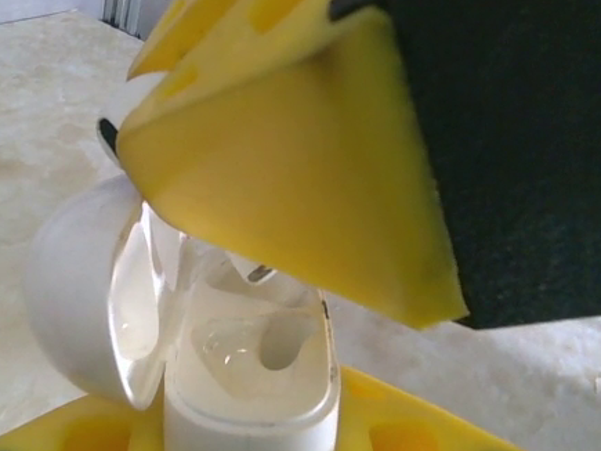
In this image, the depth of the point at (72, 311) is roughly 2 in.
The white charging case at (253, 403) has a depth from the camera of 2 in.
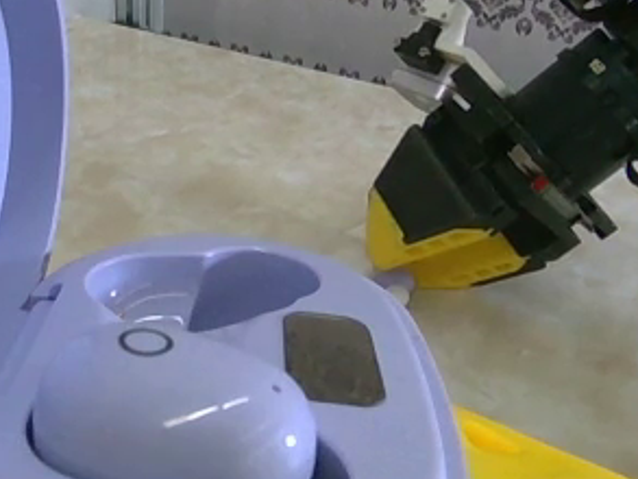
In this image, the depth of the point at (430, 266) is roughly 18 in.
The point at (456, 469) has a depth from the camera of 3 in.
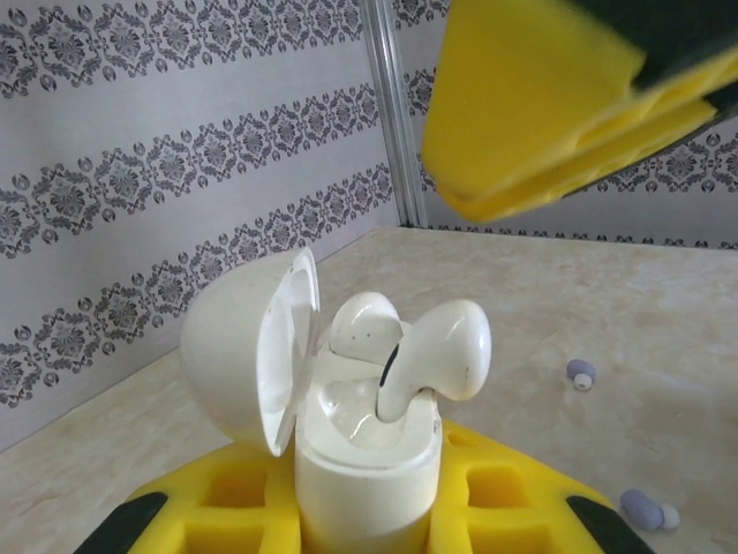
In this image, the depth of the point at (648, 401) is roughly 13 in.
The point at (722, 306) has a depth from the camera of 16 in.
